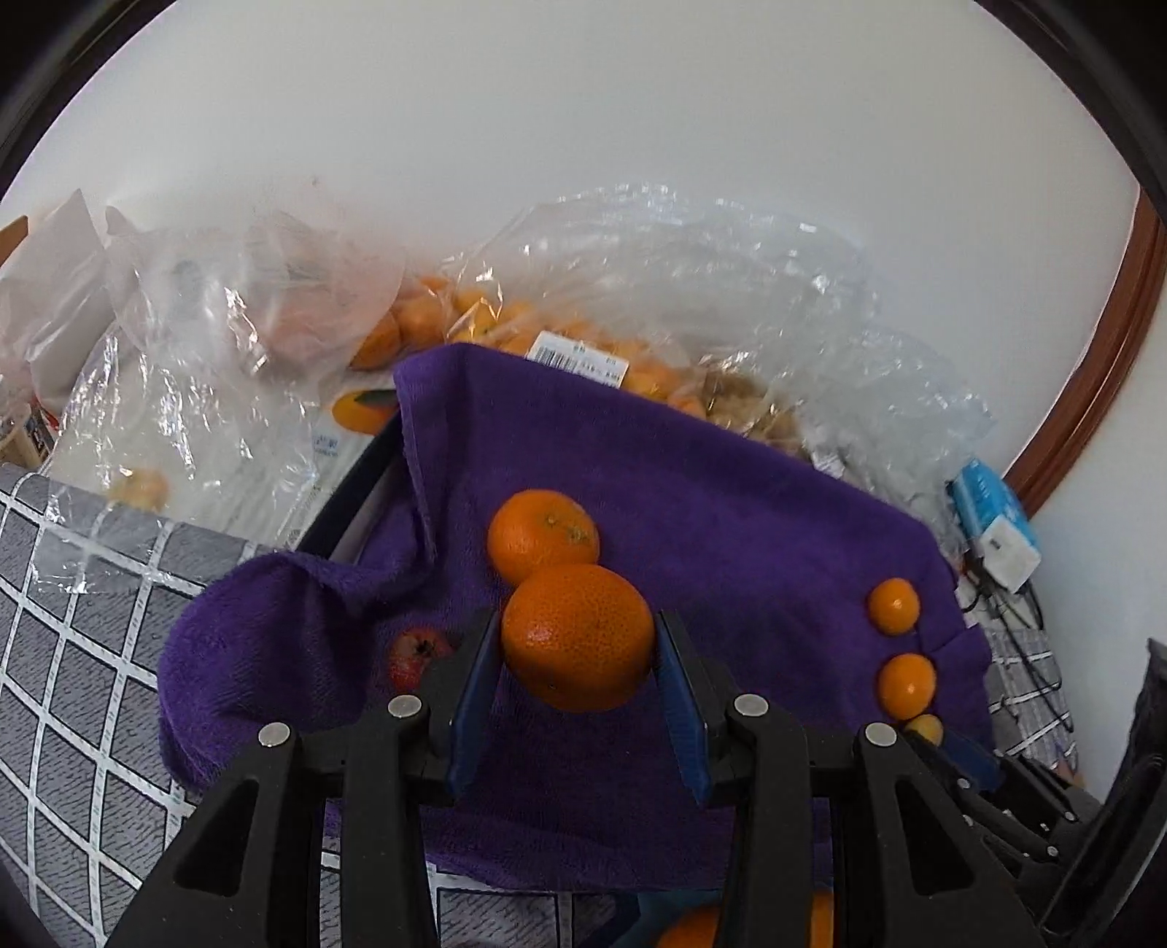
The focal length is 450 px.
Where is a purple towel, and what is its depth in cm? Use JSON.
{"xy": [767, 554], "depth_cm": 22.1}
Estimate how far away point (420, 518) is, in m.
0.161
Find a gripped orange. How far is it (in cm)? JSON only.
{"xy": [577, 626], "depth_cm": 10.2}
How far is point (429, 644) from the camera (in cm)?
12.5
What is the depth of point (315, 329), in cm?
18.1
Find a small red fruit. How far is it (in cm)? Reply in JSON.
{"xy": [411, 653], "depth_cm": 12.0}
